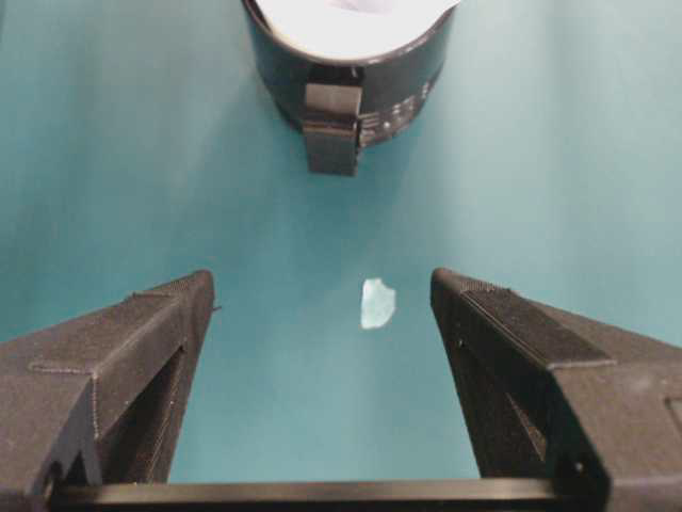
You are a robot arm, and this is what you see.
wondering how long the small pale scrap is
19 millimetres
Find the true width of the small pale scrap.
13 millimetres
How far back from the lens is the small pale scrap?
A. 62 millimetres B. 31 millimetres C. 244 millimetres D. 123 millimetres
C.
